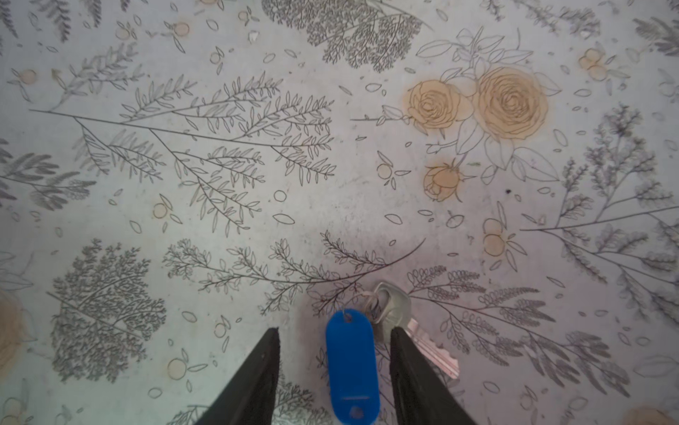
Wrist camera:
**Question:** to point at the keys at 351,364 how must the gripper move in left right and up down
Roughly is fine.
**Answer:** Right 1 centimeter and down 2 centimeters

**Question:** Find the depth of the keys at 351,364. Roughly is fine.
**Answer:** 11 centimeters

